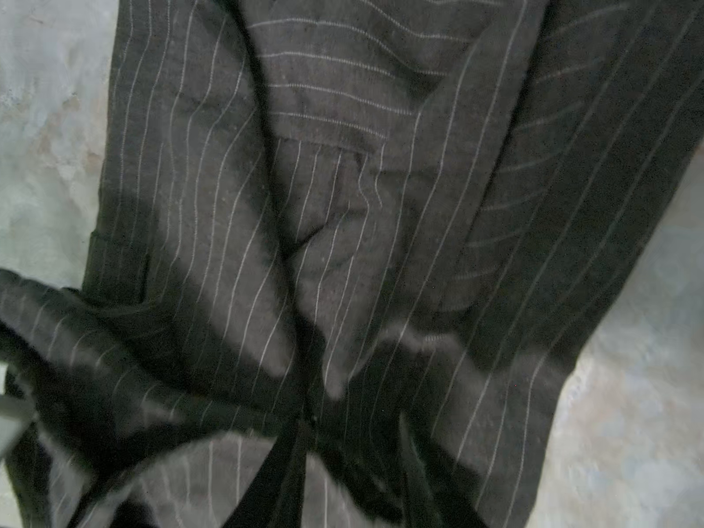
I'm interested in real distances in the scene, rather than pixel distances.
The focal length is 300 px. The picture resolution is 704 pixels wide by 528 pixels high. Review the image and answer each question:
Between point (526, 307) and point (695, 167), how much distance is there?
0.073 m

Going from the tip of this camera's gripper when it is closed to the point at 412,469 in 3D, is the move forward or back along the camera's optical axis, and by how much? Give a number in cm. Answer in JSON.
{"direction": "back", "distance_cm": 2.2}

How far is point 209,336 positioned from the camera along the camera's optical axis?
134 mm

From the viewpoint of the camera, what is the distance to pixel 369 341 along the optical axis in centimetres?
12.3

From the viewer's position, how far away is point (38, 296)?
0.417ft

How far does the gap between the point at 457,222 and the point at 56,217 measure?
26.9cm

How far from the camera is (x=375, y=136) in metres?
0.126

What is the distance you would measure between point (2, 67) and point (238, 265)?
268 millimetres

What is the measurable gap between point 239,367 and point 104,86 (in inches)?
7.68

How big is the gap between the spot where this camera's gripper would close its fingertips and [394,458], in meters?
0.044

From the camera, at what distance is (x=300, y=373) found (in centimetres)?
12.4

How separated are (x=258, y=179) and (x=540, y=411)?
14.8 centimetres

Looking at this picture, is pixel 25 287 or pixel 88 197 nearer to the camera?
pixel 25 287

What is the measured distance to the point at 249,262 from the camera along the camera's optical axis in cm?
12.6

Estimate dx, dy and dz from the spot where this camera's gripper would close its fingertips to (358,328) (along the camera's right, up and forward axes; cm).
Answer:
(0.5, 2.4, 2.8)

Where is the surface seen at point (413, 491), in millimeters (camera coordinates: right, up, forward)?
(14, -50, 70)

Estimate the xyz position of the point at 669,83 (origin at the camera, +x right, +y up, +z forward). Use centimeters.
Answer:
(10.6, 5.6, 9.9)

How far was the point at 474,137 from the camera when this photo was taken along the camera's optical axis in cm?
11.0

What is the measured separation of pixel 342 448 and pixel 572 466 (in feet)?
0.312

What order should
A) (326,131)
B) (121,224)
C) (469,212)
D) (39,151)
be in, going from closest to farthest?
(469,212), (326,131), (121,224), (39,151)

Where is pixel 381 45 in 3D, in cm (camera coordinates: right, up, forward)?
(1.2, 8.5, 12.2)

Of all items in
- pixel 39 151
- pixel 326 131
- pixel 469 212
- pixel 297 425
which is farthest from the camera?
pixel 39 151

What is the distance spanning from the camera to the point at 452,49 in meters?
0.120

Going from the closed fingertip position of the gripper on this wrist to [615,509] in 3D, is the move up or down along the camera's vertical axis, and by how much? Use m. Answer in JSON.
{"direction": "down", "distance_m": 0.041}

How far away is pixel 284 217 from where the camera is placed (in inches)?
5.49

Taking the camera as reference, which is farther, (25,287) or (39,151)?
(39,151)
